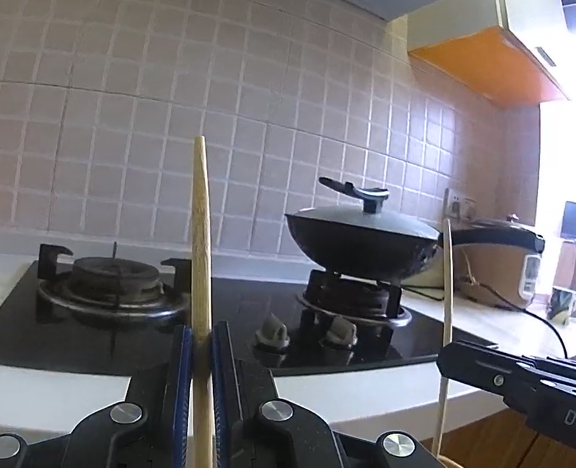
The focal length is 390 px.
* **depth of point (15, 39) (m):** 0.59
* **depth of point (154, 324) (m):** 0.44
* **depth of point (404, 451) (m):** 0.07
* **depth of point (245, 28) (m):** 0.83
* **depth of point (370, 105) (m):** 1.01
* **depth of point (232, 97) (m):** 0.84
